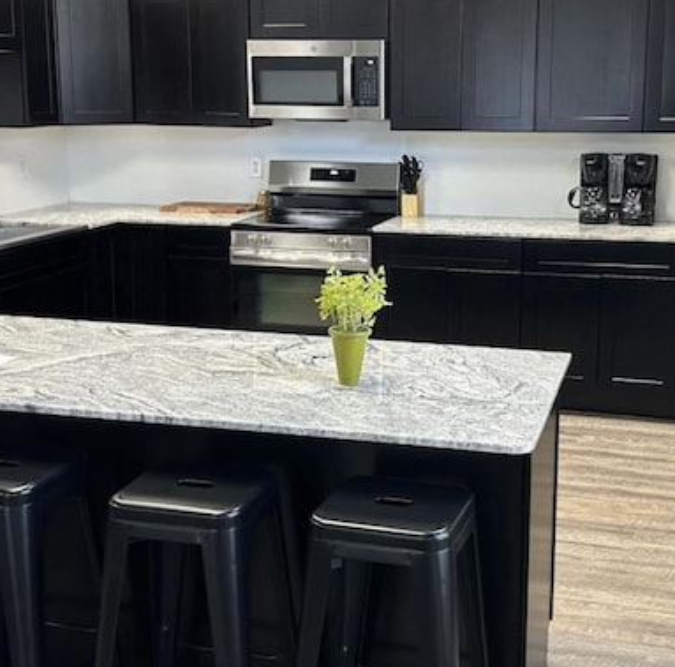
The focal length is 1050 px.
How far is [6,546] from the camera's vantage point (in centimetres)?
233

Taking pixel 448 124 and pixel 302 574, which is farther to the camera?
pixel 448 124

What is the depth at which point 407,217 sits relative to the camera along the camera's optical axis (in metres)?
5.62

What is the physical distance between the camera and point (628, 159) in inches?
206

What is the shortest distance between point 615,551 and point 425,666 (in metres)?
1.80

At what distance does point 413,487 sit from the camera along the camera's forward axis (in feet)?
7.53

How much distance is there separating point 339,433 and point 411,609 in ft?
1.71

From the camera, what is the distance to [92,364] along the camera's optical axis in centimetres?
280

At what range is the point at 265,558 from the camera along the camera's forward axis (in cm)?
258

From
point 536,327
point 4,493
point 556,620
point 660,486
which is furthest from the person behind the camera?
point 536,327

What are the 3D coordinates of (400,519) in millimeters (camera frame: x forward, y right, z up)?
(2125, 128, -373)

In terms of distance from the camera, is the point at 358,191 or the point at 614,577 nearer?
the point at 614,577

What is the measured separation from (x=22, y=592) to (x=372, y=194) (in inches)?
150

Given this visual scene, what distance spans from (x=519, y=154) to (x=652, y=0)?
1.06m

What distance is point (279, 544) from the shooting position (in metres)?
2.53

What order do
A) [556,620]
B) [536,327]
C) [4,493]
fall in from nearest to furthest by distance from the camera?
[4,493], [556,620], [536,327]

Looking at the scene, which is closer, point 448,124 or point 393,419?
point 393,419

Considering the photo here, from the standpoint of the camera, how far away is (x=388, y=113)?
5.45 metres

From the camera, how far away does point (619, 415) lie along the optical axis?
5.12 metres

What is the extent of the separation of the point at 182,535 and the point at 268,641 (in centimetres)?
56

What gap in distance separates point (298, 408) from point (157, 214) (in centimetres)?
368

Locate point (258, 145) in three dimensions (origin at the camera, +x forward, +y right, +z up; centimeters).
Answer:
(605, -45, 108)

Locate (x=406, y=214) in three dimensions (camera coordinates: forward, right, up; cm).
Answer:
(568, 37, 65)
